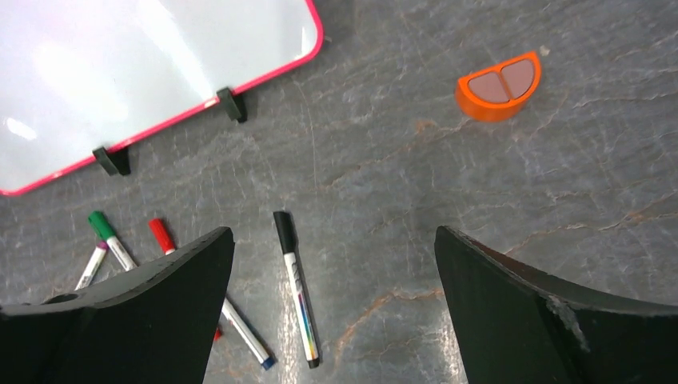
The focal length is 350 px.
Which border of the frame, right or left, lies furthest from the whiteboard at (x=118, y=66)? Right.
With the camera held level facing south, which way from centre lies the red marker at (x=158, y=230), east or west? East.
